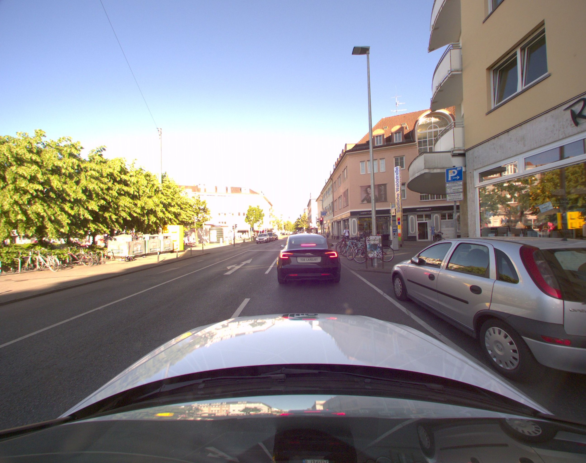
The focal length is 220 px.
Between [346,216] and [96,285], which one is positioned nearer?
[96,285]

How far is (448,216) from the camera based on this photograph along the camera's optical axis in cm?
2375

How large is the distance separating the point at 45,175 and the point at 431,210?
30170mm

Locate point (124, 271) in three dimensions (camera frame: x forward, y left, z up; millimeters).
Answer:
(10140, 7992, -1904)

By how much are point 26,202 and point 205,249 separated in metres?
14.0

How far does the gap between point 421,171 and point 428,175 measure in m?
0.74

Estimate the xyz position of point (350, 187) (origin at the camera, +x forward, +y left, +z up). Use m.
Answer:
(27.38, -6.61, 5.29)

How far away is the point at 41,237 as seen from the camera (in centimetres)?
1178

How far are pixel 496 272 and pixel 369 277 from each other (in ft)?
15.0

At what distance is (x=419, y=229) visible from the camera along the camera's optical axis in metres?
28.8

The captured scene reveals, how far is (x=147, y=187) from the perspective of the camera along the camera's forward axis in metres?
16.7

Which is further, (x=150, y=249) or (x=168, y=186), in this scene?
(x=168, y=186)

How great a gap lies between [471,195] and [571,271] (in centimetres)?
774

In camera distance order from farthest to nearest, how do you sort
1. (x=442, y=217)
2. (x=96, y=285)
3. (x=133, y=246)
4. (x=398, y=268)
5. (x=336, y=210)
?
(x=336, y=210) → (x=442, y=217) → (x=133, y=246) → (x=96, y=285) → (x=398, y=268)

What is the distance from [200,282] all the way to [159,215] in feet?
43.6

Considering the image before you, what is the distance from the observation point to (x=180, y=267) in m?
10.9

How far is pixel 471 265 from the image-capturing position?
9.75 ft

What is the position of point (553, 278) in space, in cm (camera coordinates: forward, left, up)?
(211, -246, -46)

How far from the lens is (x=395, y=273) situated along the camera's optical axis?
507cm

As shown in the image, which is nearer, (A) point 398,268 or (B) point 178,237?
(A) point 398,268

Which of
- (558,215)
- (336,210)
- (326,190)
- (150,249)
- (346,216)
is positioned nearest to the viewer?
(558,215)

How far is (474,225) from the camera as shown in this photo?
8.24m

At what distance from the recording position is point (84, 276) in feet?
29.8
